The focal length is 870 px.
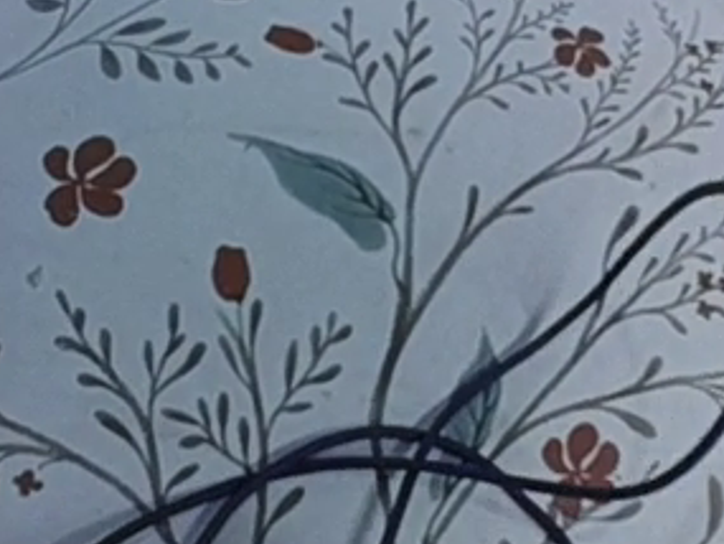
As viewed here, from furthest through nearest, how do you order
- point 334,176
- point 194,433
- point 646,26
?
1. point 646,26
2. point 334,176
3. point 194,433

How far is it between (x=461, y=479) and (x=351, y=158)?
0.192ft

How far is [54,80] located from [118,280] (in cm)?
4.0

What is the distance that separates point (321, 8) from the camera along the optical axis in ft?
0.537

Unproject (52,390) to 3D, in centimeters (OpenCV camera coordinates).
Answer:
(-4.7, 1.8, 12.5)

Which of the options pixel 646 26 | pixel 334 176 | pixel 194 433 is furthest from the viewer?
pixel 646 26

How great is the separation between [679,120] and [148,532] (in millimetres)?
132

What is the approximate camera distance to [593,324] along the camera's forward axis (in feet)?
0.495

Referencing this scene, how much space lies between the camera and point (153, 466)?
0.124 m

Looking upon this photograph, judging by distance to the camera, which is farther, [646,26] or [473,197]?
[646,26]

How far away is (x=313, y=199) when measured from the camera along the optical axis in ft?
0.484

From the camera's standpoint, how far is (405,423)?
13.6cm

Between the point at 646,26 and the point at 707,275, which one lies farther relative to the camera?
the point at 646,26

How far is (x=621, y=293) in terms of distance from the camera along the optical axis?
0.155 metres

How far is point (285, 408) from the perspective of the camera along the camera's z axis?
5.21 inches

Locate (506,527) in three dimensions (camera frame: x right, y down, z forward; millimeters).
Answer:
(23, 41, 133)

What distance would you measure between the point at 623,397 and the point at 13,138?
0.115 metres

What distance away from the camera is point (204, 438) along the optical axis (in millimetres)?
128

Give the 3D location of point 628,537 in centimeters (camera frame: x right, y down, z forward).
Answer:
(4.5, 4.5, 13.7)

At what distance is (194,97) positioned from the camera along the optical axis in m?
0.150

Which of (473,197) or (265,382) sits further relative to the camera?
(473,197)
